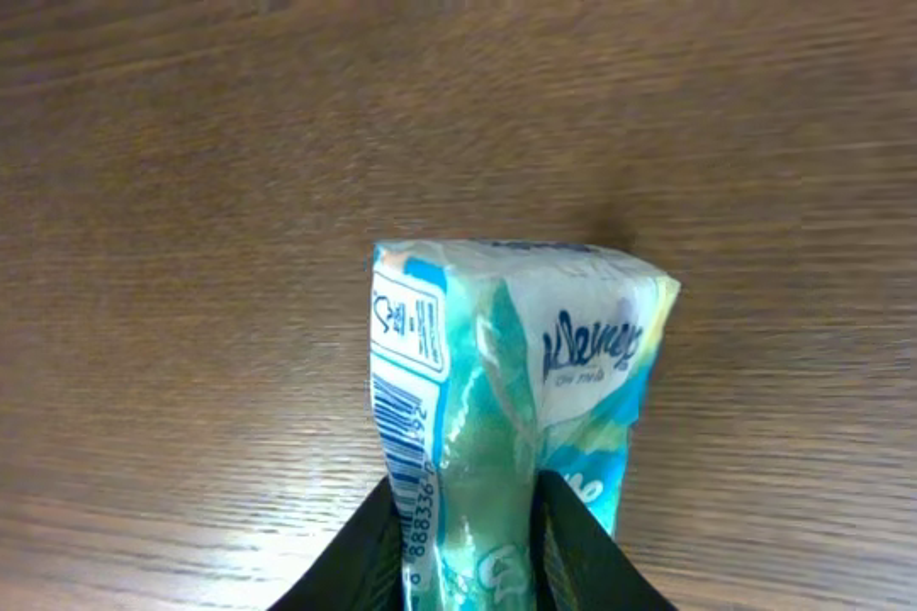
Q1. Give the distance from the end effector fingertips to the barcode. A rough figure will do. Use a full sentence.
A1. The gap between the jaw tips and the barcode is about 1 inch.

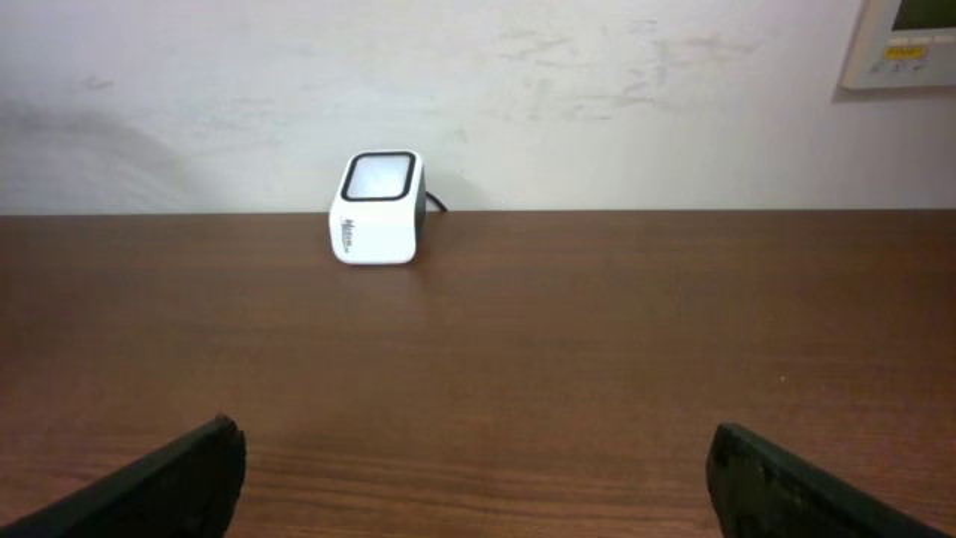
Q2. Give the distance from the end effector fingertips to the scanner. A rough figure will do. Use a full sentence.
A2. The gap between the jaw tips and the scanner is about 17 inches.

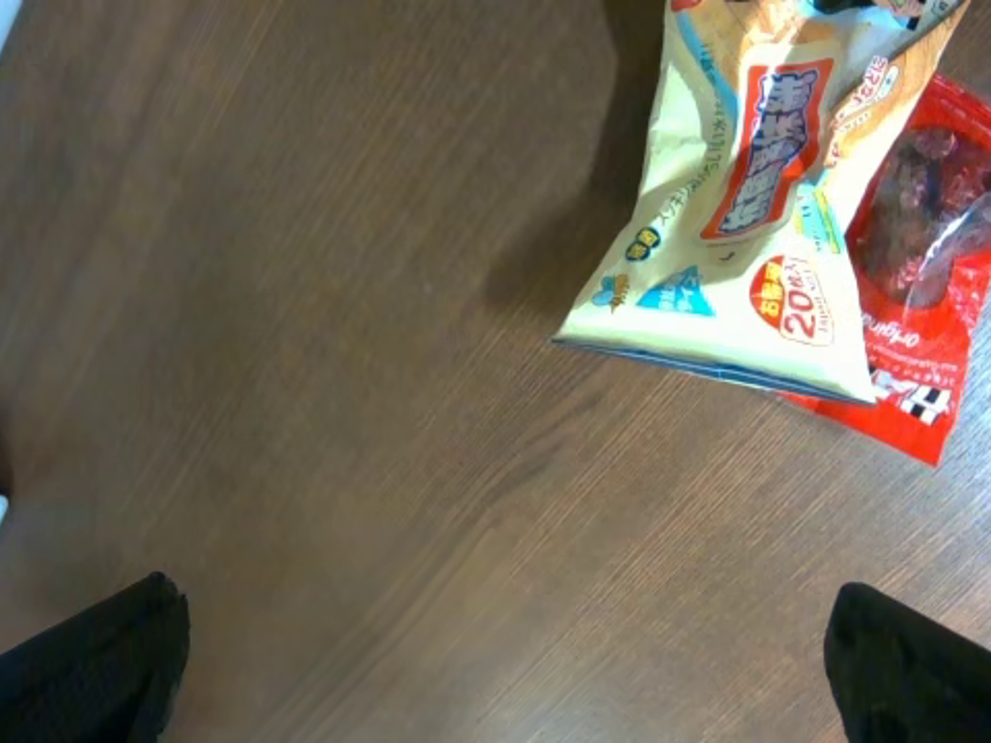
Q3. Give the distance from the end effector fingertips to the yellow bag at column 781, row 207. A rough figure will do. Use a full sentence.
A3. The gap between the jaw tips and the yellow bag at column 781, row 207 is about 9 inches.

